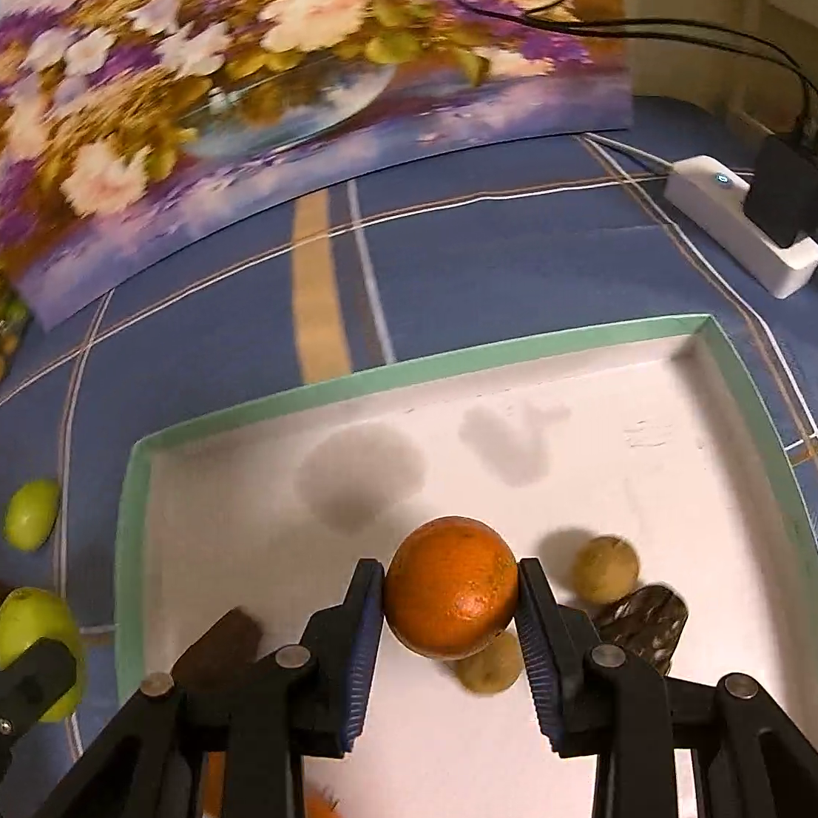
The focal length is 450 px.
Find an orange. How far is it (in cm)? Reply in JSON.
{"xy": [450, 586], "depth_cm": 10.1}
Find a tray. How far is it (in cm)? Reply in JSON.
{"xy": [416, 380], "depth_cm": 19.4}
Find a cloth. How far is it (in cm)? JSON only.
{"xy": [484, 258], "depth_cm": 24.1}
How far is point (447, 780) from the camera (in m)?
0.14
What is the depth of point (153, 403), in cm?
23.5
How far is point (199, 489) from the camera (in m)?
0.21
